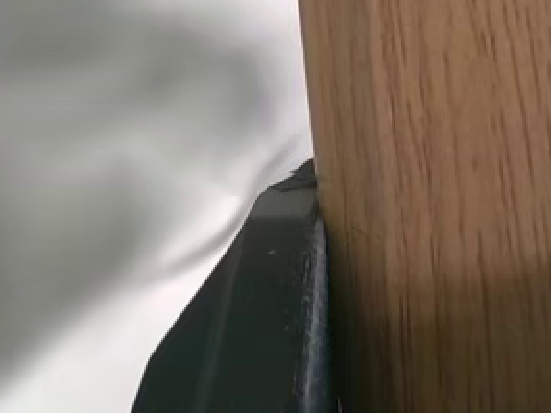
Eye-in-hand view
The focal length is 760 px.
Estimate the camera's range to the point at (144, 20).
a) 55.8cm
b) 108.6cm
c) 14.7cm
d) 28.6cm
d
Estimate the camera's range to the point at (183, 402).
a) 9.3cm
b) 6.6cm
b
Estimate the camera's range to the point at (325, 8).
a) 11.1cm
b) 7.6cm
b
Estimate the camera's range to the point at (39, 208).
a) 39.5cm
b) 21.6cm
b
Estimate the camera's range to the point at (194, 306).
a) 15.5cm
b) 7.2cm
b
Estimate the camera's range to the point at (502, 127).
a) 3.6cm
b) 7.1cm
b
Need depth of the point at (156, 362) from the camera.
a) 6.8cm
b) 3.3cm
a
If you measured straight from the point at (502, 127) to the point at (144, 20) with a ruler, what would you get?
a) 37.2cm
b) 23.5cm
b
